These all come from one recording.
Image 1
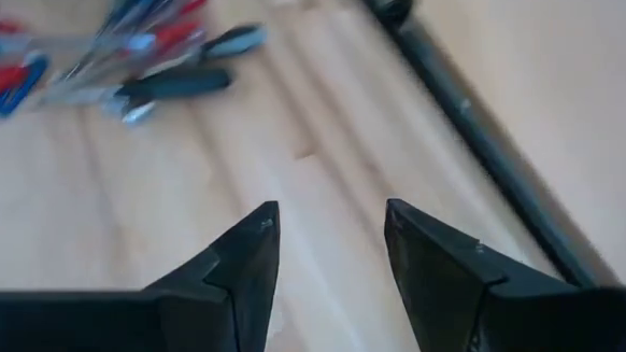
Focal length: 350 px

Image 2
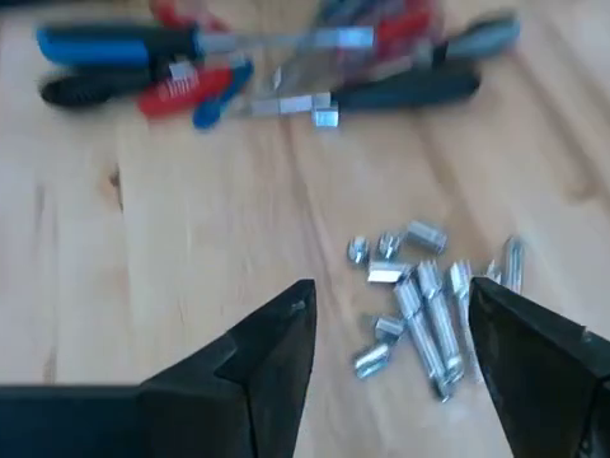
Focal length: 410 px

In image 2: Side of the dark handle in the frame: right.
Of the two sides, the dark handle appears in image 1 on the left.
